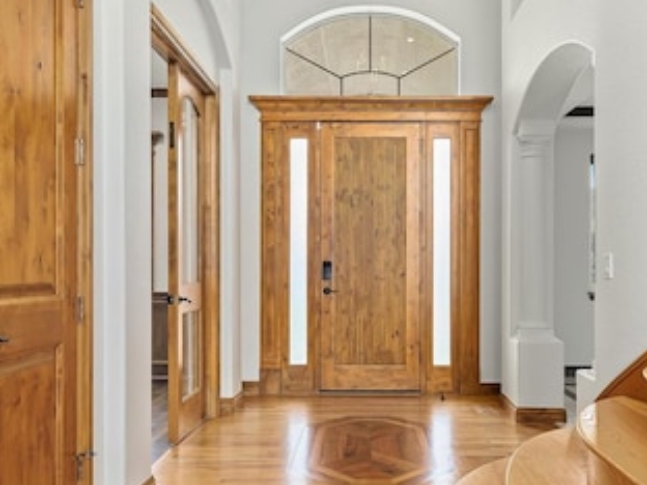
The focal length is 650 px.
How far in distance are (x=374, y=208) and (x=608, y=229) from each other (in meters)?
2.68

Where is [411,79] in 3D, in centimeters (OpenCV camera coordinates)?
(81, -146, 586)

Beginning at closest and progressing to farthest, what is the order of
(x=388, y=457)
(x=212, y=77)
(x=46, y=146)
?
1. (x=46, y=146)
2. (x=388, y=457)
3. (x=212, y=77)

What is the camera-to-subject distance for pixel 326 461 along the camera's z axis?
3707 mm

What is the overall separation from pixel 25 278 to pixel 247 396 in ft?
11.8

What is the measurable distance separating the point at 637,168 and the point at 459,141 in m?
2.76

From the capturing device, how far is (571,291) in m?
7.36

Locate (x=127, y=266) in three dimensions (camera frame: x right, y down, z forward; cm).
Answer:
(-82, 10, 280)

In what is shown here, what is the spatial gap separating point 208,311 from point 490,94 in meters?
3.01

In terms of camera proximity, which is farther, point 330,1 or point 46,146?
point 330,1

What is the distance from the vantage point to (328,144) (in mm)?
5703

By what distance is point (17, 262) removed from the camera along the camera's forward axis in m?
2.17

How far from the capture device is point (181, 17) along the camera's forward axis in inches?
167

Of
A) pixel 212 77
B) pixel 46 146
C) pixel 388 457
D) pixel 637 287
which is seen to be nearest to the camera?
pixel 46 146

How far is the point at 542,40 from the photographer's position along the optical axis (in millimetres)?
4282

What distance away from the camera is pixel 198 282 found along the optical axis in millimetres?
4824

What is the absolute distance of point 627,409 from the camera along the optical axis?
2333 mm

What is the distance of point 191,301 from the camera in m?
4.63

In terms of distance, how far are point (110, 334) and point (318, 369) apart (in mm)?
3104

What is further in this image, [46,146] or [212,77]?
[212,77]

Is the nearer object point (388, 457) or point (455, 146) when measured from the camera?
point (388, 457)

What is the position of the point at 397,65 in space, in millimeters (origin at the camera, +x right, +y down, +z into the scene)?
(681, -1592, 5878)

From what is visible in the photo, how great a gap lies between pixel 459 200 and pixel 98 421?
3.77 m
